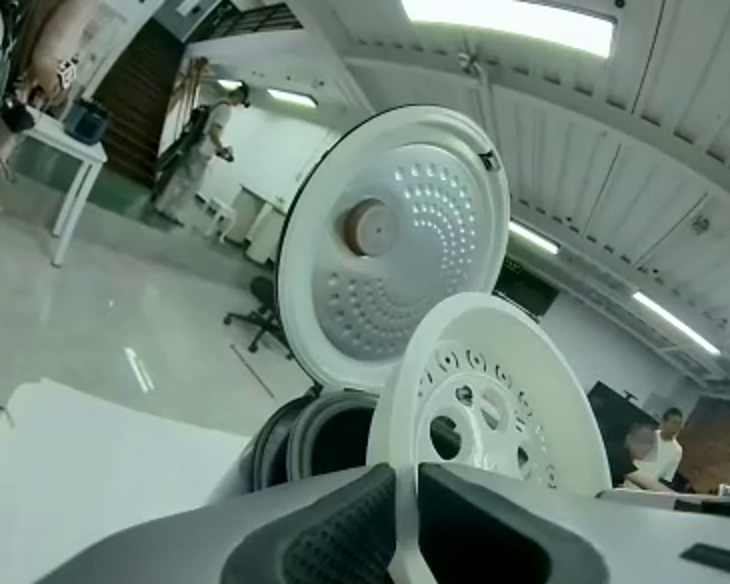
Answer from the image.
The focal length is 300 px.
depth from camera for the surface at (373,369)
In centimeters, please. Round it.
Approx. 29 cm.
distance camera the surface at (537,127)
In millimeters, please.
Approx. 2230 mm.
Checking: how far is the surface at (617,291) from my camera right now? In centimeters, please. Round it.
Approx. 327 cm.
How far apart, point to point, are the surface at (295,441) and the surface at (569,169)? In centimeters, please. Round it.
Approx. 320 cm.
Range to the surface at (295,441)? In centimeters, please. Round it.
Approx. 16 cm.
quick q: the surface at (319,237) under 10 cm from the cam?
No.
